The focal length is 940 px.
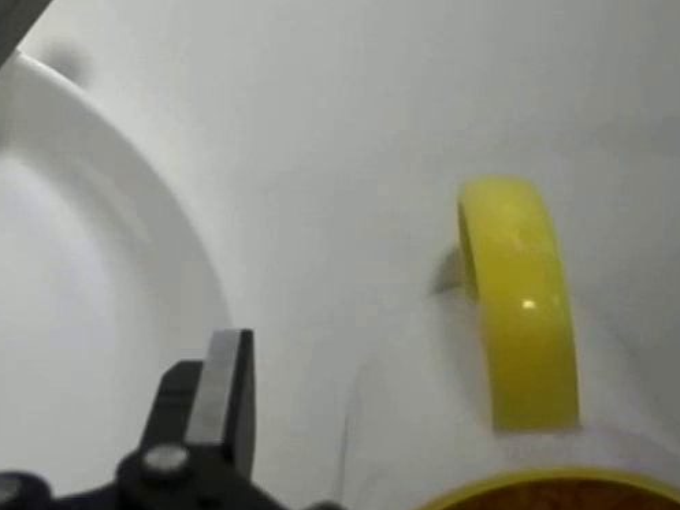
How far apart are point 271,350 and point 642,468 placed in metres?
0.117

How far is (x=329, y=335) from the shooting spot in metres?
0.252

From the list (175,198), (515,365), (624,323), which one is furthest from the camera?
(624,323)

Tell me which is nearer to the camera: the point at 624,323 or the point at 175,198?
the point at 175,198

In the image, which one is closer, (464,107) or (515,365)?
(515,365)

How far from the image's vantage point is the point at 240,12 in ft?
0.745

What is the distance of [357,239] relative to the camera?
9.58 inches

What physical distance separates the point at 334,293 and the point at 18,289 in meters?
0.084

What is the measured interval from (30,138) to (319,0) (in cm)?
7.9

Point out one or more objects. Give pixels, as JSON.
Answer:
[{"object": "white mug", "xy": [402, 428]}]

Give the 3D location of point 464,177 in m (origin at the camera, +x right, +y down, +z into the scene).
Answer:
(0.031, -0.020, 0.237)

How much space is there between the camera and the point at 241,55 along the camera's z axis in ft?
0.755

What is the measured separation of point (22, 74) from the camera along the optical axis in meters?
0.217

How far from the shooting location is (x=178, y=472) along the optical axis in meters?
0.111

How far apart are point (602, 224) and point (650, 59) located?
42 millimetres

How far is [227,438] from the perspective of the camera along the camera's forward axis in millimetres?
123

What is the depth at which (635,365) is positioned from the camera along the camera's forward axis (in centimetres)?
24.6

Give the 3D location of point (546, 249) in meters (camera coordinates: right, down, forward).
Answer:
(0.038, -0.001, 0.172)
